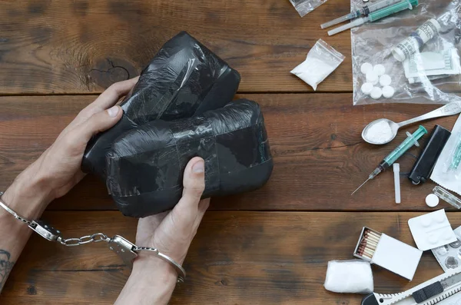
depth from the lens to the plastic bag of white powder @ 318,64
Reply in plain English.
84.7 centimeters from the camera.
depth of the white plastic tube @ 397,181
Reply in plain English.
83.3 centimeters from the camera.
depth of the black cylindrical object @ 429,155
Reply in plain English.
82.6 centimeters from the camera.
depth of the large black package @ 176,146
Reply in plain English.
71.7 centimeters from the camera.
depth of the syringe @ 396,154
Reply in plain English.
83.0 centimeters from the camera.
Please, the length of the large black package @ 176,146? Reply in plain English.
Around 18.1 centimeters long.
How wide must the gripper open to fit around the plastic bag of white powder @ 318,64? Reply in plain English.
It measures about 3.8 centimeters.
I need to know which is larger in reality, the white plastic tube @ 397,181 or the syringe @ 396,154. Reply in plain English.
The syringe is physically larger.
